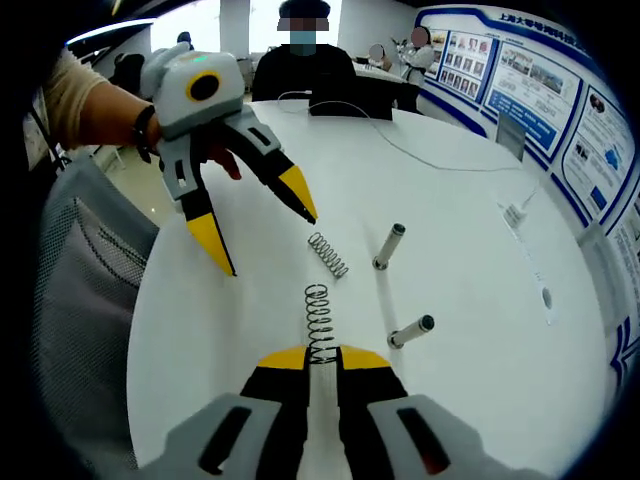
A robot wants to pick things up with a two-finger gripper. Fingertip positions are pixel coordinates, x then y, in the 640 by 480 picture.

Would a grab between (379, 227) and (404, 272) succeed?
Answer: Yes

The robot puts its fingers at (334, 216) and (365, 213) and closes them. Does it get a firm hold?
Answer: No

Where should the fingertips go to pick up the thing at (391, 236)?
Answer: [[373, 240], [403, 257]]

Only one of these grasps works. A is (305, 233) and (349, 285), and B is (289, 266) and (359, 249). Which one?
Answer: A

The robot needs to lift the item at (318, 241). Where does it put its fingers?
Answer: [[311, 265], [341, 249]]

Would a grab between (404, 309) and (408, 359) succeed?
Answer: Yes

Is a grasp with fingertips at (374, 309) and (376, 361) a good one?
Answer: No

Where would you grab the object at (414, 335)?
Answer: [[375, 345], [436, 321]]

